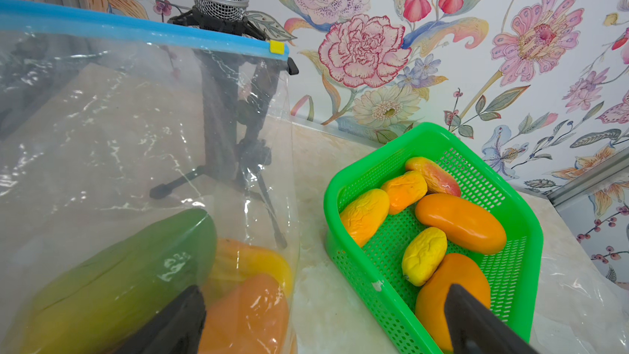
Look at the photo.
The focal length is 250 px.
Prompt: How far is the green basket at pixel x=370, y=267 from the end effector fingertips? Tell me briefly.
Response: I estimate 169 mm.

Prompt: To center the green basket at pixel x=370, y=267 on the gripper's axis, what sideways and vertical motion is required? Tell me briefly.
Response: Shift 44 mm to the right and 115 mm down.

